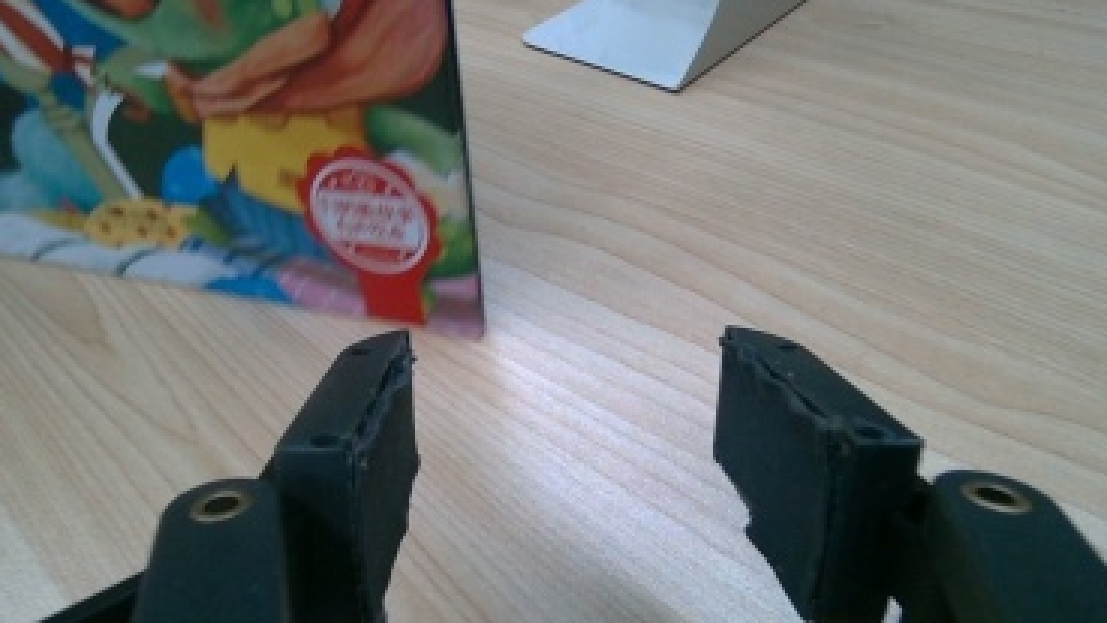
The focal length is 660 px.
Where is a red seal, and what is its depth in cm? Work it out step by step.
Pixel: (371, 218)
Endpoints: (329, 158), (419, 286)
Size in the image = √((419 − 329)² + (286 − 158)²) = 156 px
Actual size ≈ 3.8 cm
Distance = focal length × actual size / size in the image = 660 × 3.8 / 156 = 16.1 cm
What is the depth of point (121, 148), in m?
0.17
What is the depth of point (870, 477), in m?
0.07
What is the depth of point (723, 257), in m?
0.19
